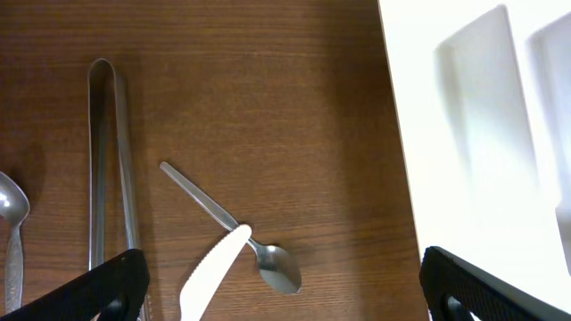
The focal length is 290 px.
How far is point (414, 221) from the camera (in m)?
0.18
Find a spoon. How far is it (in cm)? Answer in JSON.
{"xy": [278, 267], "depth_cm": 21.2}
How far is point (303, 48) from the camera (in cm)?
24.2
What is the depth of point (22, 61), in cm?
22.7
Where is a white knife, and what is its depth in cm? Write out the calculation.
Location: (201, 285)
Opposite edges: (199, 263), (222, 277)
Size in the image = sqrt((222 - 199)^2 + (277 - 263)^2) = 27 px
Real size ≈ 2.0 cm
Depth = focal length * real size / size in the image = 290 * 2.0 / 27 = 21.5 cm
